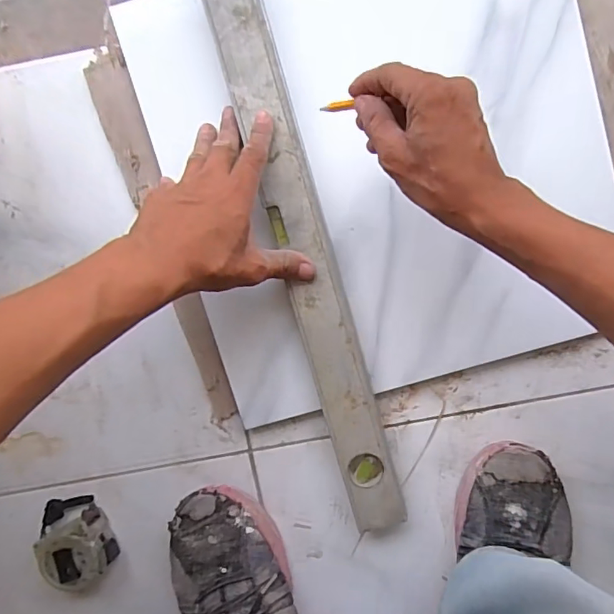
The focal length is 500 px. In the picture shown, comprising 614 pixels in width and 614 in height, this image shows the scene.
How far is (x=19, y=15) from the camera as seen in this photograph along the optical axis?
23.19 inches

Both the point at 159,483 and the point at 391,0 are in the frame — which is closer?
the point at 391,0

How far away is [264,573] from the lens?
1.516ft

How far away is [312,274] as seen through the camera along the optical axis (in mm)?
443

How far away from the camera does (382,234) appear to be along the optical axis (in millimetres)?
457

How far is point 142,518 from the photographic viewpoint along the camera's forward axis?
0.54 meters

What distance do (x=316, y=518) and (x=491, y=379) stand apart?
225 mm

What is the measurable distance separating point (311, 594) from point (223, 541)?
0.12 m

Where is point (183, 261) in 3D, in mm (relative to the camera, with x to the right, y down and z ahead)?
(-82, -30, 363)

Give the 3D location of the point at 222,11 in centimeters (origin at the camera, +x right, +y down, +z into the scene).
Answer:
(-6.7, -24.7, 44.5)

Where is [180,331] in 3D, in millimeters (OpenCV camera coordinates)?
(-119, 25, 510)

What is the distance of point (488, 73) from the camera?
434 mm

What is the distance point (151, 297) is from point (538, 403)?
14.32 inches

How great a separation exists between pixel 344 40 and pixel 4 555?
2.038 ft

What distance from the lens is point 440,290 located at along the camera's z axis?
1.494ft

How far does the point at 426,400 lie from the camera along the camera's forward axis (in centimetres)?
47.9

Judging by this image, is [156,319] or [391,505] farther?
[156,319]

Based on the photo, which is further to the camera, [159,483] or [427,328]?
[159,483]

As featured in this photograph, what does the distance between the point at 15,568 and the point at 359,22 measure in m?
0.65

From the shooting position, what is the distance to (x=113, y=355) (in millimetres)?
519

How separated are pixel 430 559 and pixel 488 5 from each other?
52.4cm
